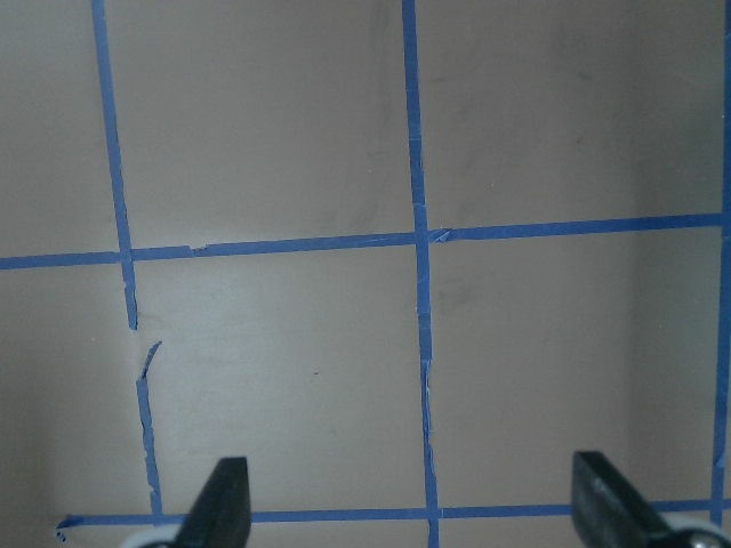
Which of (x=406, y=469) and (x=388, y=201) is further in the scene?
(x=406, y=469)

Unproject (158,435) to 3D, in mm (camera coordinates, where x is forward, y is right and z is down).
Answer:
(466, -189, 146)

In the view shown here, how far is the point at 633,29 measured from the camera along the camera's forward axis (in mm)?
392

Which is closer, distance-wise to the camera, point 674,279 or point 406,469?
point 674,279

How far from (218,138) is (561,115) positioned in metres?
0.269

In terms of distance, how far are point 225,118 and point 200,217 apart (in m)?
0.083

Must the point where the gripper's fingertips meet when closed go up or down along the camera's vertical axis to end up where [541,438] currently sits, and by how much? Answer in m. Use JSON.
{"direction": "down", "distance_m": 0.082}

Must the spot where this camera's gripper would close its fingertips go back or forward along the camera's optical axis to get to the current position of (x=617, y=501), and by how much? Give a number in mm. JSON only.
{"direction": "back", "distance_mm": 41}

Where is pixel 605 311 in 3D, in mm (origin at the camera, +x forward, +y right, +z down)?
(426, 188, 33)

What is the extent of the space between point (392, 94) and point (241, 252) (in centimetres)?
17.6

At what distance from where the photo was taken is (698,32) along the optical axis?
390mm

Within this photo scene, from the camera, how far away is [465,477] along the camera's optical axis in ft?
1.490

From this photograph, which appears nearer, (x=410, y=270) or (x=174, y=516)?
(x=410, y=270)

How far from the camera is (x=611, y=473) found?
5.10 inches

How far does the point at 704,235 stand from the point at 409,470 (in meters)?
0.307

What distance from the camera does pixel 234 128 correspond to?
421 mm

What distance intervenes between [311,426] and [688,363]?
0.316 meters

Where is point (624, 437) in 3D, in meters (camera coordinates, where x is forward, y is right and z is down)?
(0.440, 0.210, 0.140)

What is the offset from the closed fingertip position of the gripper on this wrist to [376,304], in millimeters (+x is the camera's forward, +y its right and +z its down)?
(277, -8, -32)

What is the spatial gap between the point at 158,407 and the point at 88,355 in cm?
7.5

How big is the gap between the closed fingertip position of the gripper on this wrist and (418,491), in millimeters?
328

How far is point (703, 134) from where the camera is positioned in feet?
1.315

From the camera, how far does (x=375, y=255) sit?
430 mm

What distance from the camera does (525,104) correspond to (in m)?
0.405

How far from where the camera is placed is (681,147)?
1.322ft
